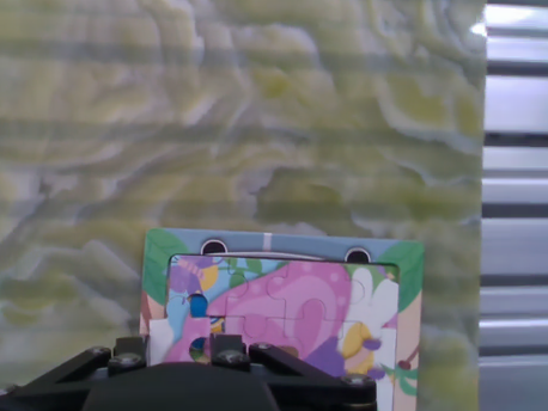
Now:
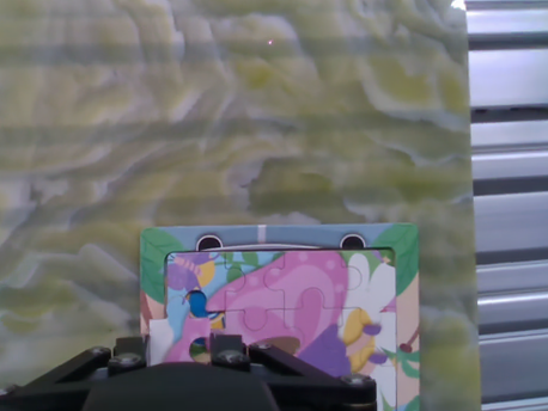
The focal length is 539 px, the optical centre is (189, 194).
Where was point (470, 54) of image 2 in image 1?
[488, 79]
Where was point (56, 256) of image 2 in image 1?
[61, 250]
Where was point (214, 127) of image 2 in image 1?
[227, 133]
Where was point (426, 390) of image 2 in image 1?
[423, 407]
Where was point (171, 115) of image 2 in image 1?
[185, 118]
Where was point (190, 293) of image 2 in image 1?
[192, 296]
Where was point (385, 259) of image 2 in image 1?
[389, 276]
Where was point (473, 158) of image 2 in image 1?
[483, 181]
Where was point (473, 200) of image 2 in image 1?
[481, 222]
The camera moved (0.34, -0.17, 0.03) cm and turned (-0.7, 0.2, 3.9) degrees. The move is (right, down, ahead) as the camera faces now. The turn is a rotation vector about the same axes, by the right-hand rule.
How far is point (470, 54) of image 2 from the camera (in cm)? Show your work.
Match in image 1: (488, 79)
Lens distortion: small
Without the rotation = (488, 79) rotated by (0.7, -0.2, -3.9) degrees = (478, 52)
Parallax in x = 478 - 470 = 8 px, too small to triangulate
Estimated depth ≈ 30.0 cm
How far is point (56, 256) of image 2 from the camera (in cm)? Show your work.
Match in image 1: (61, 250)
Lens distortion: small
Without the rotation = (61, 250) rotated by (0.7, -0.2, -3.9) degrees = (63, 252)
Parallax in x = 63 - 56 = 7 px, too small to triangulate
Estimated depth ≈ 27.1 cm
